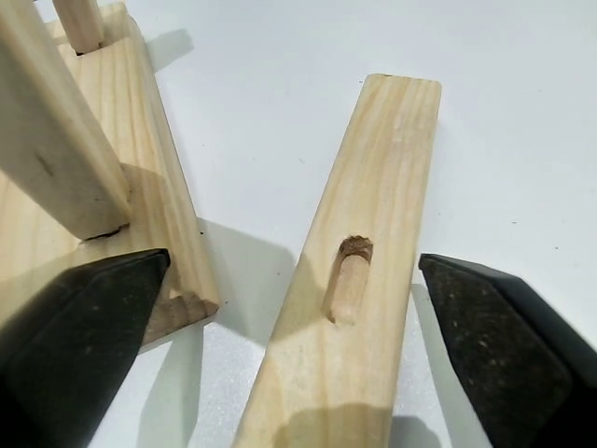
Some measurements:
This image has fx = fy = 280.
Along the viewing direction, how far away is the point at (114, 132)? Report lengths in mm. 136 millimeters
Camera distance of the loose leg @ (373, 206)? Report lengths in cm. 10.2 centimeters
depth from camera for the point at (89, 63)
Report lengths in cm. 16.7 centimeters
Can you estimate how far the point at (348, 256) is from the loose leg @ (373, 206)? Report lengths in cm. 2.1 centimeters
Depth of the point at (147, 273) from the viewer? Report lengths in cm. 8.2 centimeters
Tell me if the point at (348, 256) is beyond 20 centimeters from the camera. no
